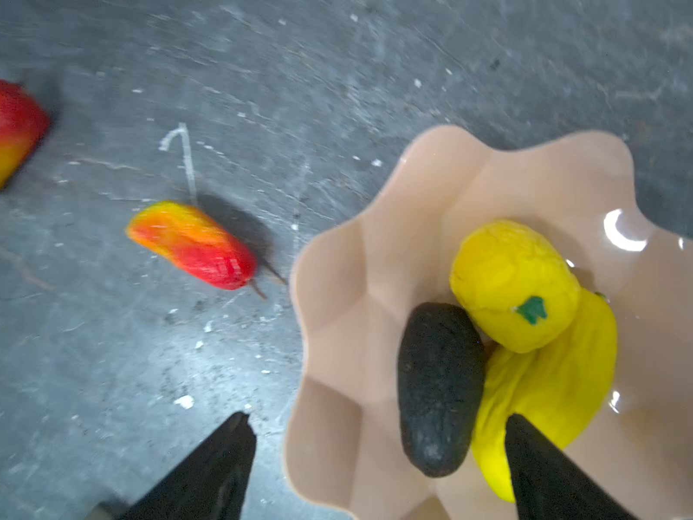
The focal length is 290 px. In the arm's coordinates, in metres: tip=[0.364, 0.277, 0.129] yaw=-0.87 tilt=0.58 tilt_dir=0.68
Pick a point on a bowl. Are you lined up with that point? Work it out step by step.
Bowl: at (663, 448)
Spot straight below the gripper: (379, 355)
Offset right in the picture ≈ 0.158 m
Offset up in the picture ≈ -0.042 m
Picture right, in the arm's axes = (cos(yaw), sin(yaw)) = (cos(-0.87), sin(-0.87)) = (0.645, -0.764)
Picture up, in the arm's axes = (-sin(yaw), cos(yaw)) = (0.764, 0.645)
Move = offset right * picture right + offset up * picture up = 0.158 * (0.645, -0.764) + (-0.042) * (0.764, 0.645) = (0.070, -0.148) m
New position = tip + move = (0.364, 0.277) + (0.070, -0.148) = (0.434, 0.129) m
Length of the move = sqrt(0.070^2 + (-0.148)^2) = 0.164 m
Lined up (within 0.02 m)? 0.164 >= 0.02, so no
